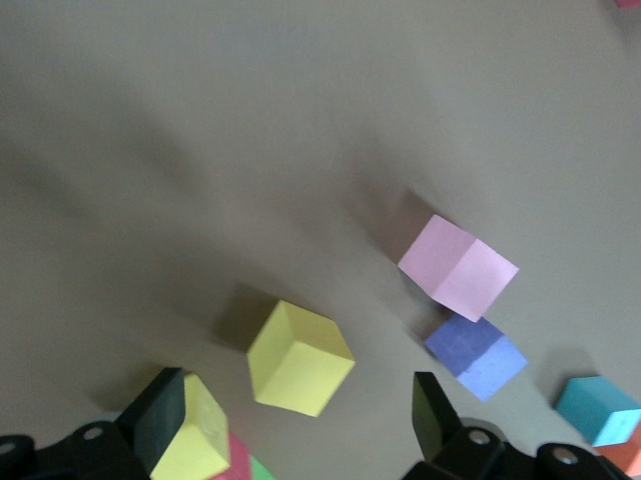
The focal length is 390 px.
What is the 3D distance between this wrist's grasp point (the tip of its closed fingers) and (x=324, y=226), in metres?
0.182

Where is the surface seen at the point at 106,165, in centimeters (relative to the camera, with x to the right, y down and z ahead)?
(-14.9, -5.4, 26.4)

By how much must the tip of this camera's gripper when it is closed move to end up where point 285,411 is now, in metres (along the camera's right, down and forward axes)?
(-0.028, 0.110, 0.233)

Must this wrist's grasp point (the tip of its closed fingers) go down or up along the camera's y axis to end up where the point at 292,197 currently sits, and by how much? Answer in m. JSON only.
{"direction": "up", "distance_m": 0.100}

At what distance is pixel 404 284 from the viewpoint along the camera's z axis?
377mm

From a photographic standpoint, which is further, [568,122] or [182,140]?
[568,122]

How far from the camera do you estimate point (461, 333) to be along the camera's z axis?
0.391 metres

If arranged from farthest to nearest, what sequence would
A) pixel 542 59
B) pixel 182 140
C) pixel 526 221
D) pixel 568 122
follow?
1. pixel 526 221
2. pixel 568 122
3. pixel 542 59
4. pixel 182 140

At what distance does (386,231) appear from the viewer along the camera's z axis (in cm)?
34.8

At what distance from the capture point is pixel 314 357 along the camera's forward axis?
0.996 ft

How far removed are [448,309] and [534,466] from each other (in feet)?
1.042

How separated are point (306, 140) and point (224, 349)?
197 mm

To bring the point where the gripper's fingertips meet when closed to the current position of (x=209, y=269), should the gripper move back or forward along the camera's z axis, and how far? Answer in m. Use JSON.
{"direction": "forward", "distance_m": 0.151}

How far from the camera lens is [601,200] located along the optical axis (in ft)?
1.337

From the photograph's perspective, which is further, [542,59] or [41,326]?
[542,59]

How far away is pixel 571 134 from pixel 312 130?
25.2cm

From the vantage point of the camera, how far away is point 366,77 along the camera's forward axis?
11.42 inches

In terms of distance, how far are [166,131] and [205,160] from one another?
0.032 metres

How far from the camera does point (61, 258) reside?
28.0cm

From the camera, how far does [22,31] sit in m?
0.225

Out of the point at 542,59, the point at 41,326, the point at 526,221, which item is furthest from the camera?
the point at 526,221

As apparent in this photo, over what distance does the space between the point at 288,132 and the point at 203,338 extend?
0.190 m

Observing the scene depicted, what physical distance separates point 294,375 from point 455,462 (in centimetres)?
22.3

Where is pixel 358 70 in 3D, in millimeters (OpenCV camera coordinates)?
(26, -129, 286)

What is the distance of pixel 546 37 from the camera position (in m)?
0.318

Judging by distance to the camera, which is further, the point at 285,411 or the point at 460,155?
the point at 285,411

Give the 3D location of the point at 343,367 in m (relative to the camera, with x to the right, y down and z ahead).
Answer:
(0.016, 0.100, 0.316)
